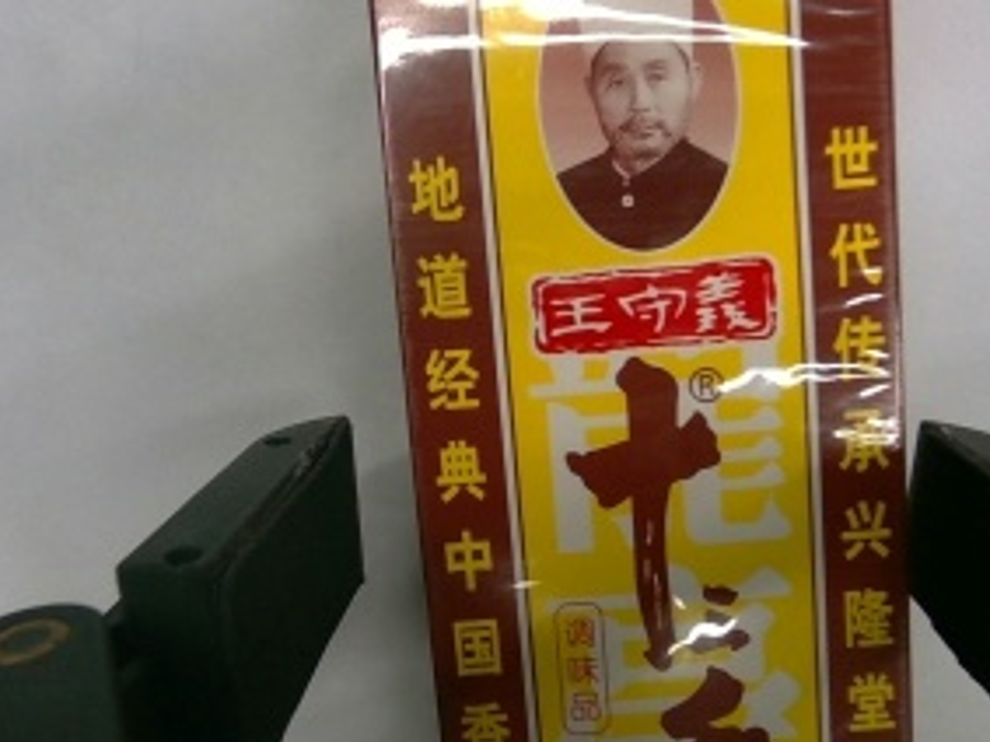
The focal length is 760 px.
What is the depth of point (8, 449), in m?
0.12
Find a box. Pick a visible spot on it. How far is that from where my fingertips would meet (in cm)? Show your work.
Where the fingertips would meet: pixel (624, 470), depth ≈ 11.4 cm
Box: pixel (638, 145), depth ≈ 7.3 cm
Ahead = object depth − fingertip depth = 7.3 − 11.4 = -4.1 cm
Right of the fingertips ≈ -0.2 cm
Down from the fingertips ≈ -3.4 cm
Distance = √(ahead² + right² + down²) = √((-4.1)² + (-0.2)² + (-3.4)²) = 5.3 cm
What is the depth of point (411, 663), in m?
0.12
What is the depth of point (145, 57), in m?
0.11
